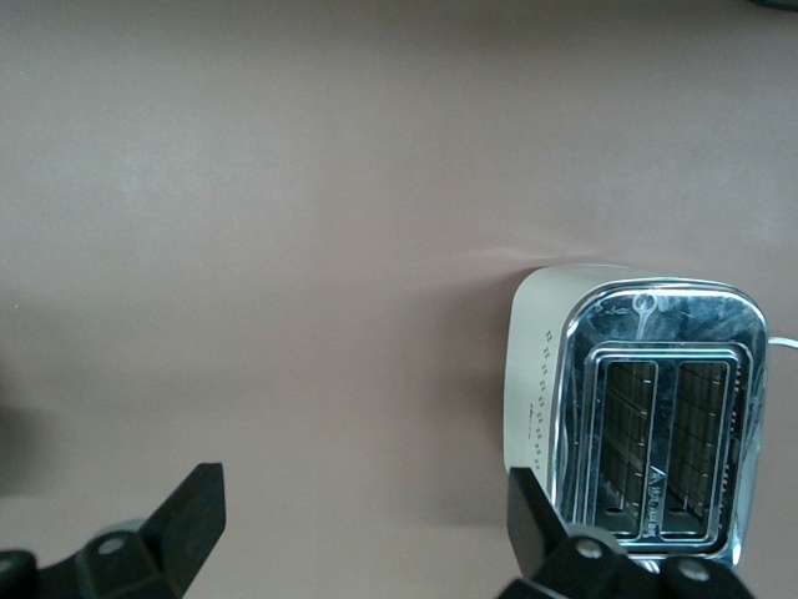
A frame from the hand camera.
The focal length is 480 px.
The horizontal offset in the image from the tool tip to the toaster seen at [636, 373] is 18.9 centimeters to the right.
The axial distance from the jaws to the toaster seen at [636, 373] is 19.5 centimeters.
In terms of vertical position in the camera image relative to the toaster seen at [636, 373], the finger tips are further down.
